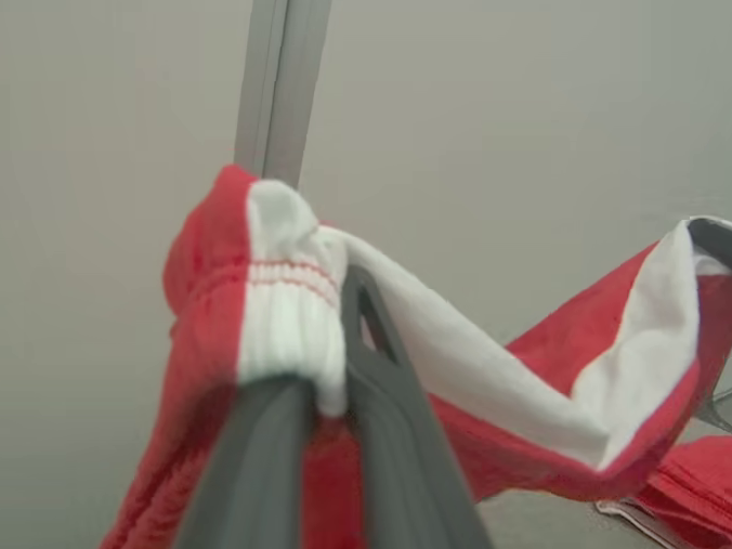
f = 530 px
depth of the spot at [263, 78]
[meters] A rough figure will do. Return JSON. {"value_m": 0.43}
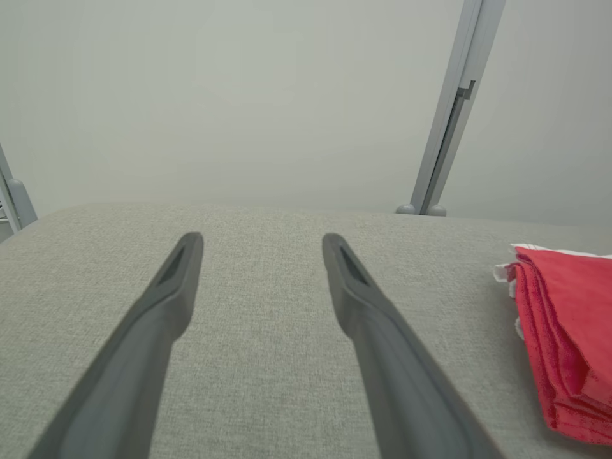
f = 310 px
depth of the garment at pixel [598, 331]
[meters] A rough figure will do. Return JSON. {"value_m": 0.20}
